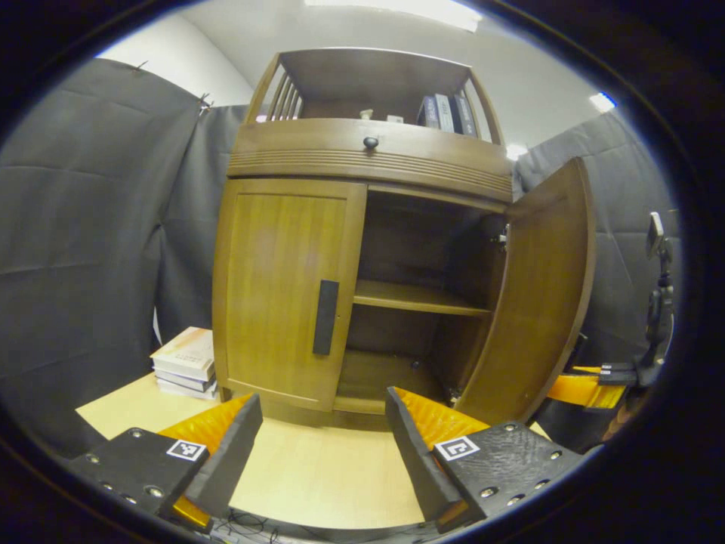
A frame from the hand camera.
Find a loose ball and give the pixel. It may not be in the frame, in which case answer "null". null
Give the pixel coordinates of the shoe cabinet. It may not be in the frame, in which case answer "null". (368, 162)
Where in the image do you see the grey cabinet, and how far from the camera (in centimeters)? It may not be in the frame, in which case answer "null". null
